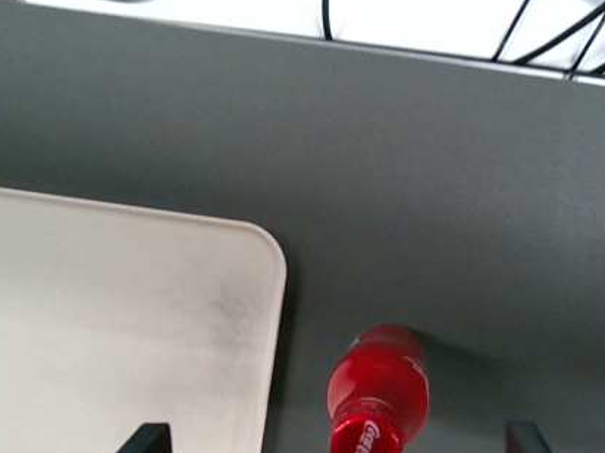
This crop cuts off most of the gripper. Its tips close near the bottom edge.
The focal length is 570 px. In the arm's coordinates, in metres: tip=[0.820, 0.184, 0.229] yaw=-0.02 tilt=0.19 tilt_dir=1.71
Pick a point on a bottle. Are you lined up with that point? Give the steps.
Bottle: at (376, 402)
Spot straight below the gripper: (355, 369)
Gap right in the picture ≈ 0.010 m
Gap up in the picture ≈ -0.007 m
Picture right, in the arm's axes = (cos(yaw), sin(yaw)) = (cos(-0.02), sin(-0.02)) = (1.000, -0.020)
Picture up, in the arm's axes = (-sin(yaw), cos(yaw)) = (0.020, 1.000)
Move = gap right × picture right + gap up × picture up = 0.010 × (1.000, -0.020) + (-0.007) × (0.020, 1.000) = (0.010, -0.007) m
Target = tip + move = (0.820, 0.184) + (0.010, -0.007) = (0.830, 0.177) m
Distance to move = √(0.010² + (-0.007)²) = 0.012 m
Lined up (within 0.02 m)? 0.012 < 0.02, so yes
